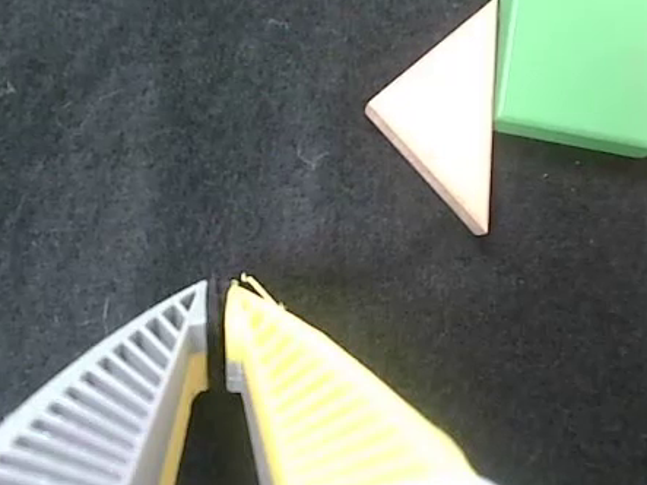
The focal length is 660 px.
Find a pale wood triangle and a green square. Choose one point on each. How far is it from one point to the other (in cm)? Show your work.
Pale wood triangle: at (446, 119), depth ≈ 13.8 cm
Green square: at (584, 57), depth ≈ 13.6 cm
Offset across the image ≈ 3.0 cm
Depth offset = 13.8 - 13.6 = 0.2 cm
Distance = √(offset across the image² + depth offset²) = √(3.0² + 0.2²) = 3.0 cm
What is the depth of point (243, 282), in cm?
13.7
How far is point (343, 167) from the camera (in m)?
0.139
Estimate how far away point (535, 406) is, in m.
0.136
